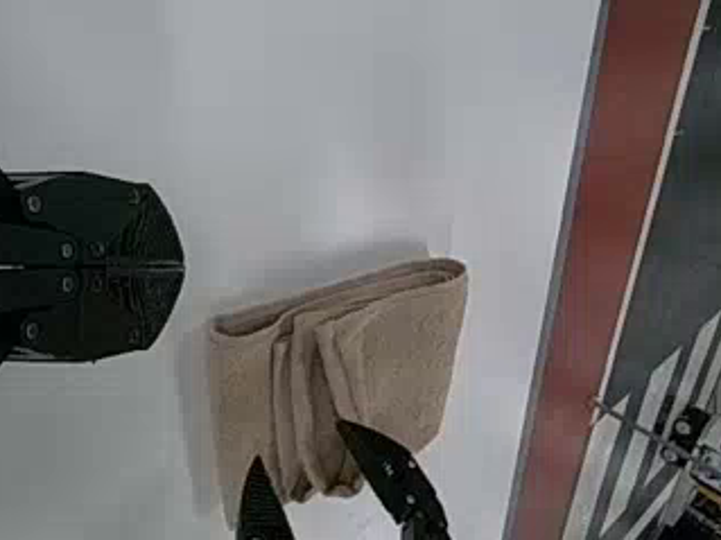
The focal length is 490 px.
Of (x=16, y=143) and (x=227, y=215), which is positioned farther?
(x=227, y=215)

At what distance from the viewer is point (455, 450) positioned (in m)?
0.609

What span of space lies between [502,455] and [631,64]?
212.5 cm

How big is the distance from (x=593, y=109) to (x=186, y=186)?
220.7 cm

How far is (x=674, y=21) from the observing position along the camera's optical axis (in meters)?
2.273

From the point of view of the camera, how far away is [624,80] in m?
2.178

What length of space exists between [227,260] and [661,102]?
2828 millimetres

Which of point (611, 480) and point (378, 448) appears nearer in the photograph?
point (378, 448)

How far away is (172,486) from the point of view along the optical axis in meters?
0.352

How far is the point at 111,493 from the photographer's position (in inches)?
12.60

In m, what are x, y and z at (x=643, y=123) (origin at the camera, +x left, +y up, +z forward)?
(-1.394, 0.727, 2.437)

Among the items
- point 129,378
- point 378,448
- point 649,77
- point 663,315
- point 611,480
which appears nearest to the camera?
point 129,378

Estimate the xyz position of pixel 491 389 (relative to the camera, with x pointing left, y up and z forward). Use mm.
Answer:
(-161, -147, 607)

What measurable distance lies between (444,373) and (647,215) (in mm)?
2978

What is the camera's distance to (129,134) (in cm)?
24.7

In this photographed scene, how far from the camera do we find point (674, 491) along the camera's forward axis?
7108 mm

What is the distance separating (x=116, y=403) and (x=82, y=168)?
0.147m

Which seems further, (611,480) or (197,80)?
(611,480)

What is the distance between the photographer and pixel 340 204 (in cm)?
35.4

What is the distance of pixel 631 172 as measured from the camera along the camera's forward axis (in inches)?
100.51

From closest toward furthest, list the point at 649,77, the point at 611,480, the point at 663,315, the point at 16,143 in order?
the point at 16,143 < the point at 649,77 < the point at 663,315 < the point at 611,480

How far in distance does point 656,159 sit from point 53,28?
10.107ft

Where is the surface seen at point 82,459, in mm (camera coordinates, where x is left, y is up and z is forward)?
(173, -118, 298)
